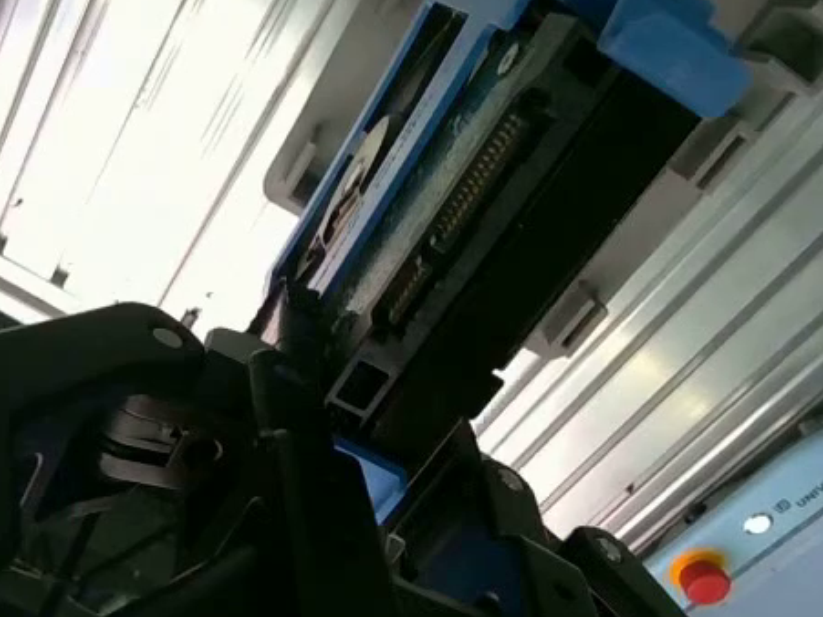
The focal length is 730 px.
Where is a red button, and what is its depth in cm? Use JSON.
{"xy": [707, 583], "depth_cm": 46.6}
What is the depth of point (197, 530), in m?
0.11
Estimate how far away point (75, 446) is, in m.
0.10
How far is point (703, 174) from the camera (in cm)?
36.3
